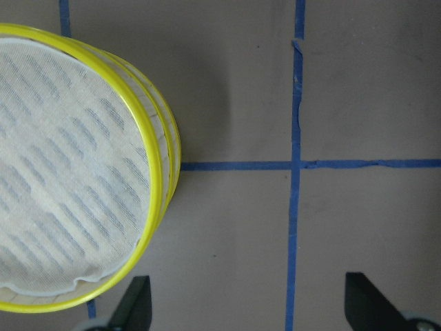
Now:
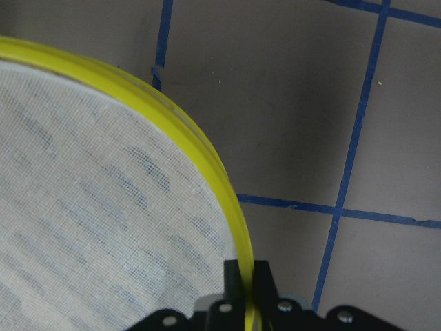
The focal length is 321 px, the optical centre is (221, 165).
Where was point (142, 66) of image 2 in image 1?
[282, 41]
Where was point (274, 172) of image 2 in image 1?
[427, 130]
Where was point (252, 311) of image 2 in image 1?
moved
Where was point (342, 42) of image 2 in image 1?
out of view
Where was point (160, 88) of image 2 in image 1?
[301, 61]
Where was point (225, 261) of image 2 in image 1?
moved
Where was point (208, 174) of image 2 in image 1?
moved
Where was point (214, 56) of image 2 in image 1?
[354, 17]
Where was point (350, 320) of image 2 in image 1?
on the gripper
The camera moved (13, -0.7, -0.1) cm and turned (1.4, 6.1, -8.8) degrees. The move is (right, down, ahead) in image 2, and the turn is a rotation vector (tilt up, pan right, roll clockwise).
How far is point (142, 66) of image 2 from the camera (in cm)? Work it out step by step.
Same point in image 1: (282, 41)
Lens distortion: small
With the camera's turn undone = (282, 41) rotated by (-1.4, -6.1, 8.8) degrees = (264, 60)
Shift in x = 264 - 142 = 122 px
Pixels from centre = 264 - 221 = 43 px
Depth = (focal length * move right - pixels from centre * move ahead) / shift = (321 * 13 - 43 * (-0.1)) / 122 = (4173 - (-4.3)) / 122 = 4177.3 / 122 = 34.2 cm
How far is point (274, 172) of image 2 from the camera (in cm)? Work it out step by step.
Same point in image 1: (427, 130)
Lens distortion: small
With the camera's turn undone = (427, 130) rotated by (-1.4, -6.1, 8.8) degrees = (384, 167)
Shift in x = 384 - 274 = 110 px
Pixels from centre = 384 - 221 = 163 px
Depth = (focal length * move right - pixels from centre * move ahead) / shift = (321 * 13 - 163 * (-0.1)) / 110 = (4173 - (-16.3)) / 110 = 4189.3 / 110 = 38.1 cm
